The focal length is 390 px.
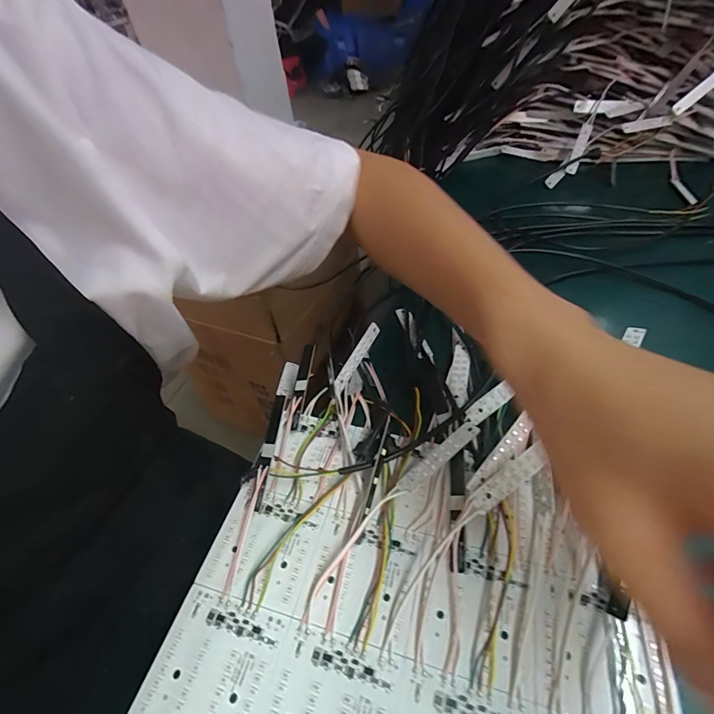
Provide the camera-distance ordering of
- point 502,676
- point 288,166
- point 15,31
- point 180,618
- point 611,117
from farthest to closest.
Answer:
point 611,117
point 288,166
point 180,618
point 502,676
point 15,31

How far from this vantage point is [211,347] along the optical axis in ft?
2.756

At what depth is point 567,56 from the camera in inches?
18.22

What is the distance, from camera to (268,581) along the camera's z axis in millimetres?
209

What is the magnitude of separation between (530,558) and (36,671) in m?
0.291

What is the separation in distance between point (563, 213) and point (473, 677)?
0.424 metres

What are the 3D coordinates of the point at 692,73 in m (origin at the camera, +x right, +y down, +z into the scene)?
(0.399, -0.337, 0.467)

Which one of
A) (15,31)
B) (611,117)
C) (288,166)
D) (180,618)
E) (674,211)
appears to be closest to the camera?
(15,31)

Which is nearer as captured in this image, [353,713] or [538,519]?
[353,713]

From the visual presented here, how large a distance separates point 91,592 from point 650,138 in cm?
71.7

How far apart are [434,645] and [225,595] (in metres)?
0.108

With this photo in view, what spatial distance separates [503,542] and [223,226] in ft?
0.775

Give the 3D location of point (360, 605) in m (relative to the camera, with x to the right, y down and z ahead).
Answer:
(0.002, 0.125, 0.199)

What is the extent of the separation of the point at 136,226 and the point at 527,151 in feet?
1.693

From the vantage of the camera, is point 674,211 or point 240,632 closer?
point 240,632

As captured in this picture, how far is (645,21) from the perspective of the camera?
0.437m

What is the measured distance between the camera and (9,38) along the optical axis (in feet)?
0.486

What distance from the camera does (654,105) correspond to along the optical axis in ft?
1.535

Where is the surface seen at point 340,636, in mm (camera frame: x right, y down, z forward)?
(-8, 135, 191)

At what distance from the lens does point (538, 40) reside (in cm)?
45.7

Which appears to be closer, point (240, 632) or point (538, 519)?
point (240, 632)

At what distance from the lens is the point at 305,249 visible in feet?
0.891

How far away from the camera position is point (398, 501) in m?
0.230
